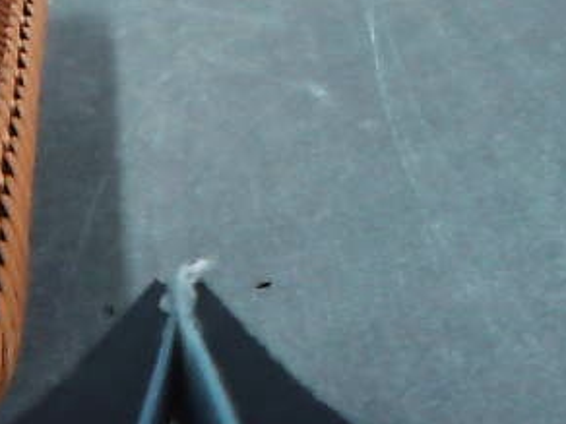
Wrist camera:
**Can you tell how far pixel (231, 237) is from the camera? In inches, please.**
Seen from the camera, pixel (231, 237) lies at a depth of 12.6 inches.

**Can you tell how far pixel (24, 88) is from the camera? In inches, please.**
Seen from the camera, pixel (24, 88) lies at a depth of 11.5 inches.

**Can you tell how far pixel (200, 33) is from the camera? In inches, please.**
Seen from the camera, pixel (200, 33) lies at a depth of 17.2 inches.

**Can you tell how far pixel (103, 188) is from the camera? In inches, please.**
Seen from the camera, pixel (103, 188) lies at a depth of 13.5 inches.

**Can you tell how far pixel (495, 318) is from the camera? In inches, please.**
Seen from the camera, pixel (495, 318) lies at a depth of 11.3 inches.

**Can you tell how far pixel (210, 111) is from the camera? In inches, please.**
Seen from the camera, pixel (210, 111) lies at a depth of 15.0 inches.

**Quick one: depth of pixel (247, 198)? In inches, please.**
The camera's distance to pixel (247, 198) comes out to 13.2 inches.

